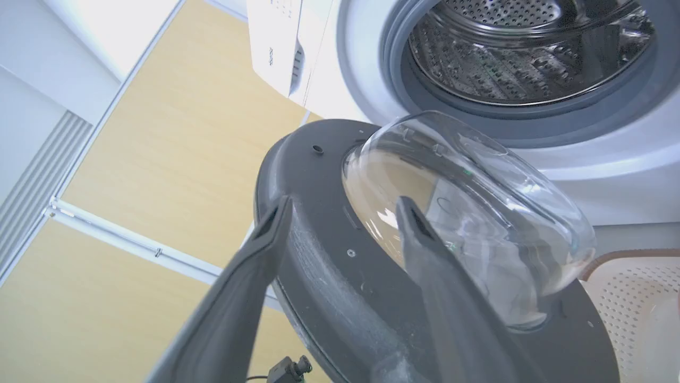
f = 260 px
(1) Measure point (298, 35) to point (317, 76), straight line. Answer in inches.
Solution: 2.9 inches
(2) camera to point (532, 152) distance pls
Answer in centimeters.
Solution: 42.1 centimeters
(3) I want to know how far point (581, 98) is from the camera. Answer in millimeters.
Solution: 339 millimeters
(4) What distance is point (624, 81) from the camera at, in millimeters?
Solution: 289 millimeters
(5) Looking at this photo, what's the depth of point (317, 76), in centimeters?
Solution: 44.9 centimeters
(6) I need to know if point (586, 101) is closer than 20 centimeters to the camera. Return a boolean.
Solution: false
